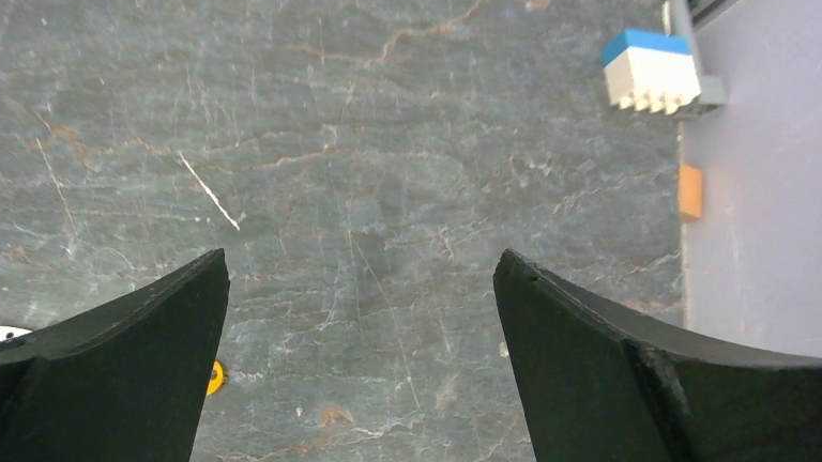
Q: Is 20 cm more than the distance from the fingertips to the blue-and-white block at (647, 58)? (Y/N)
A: N
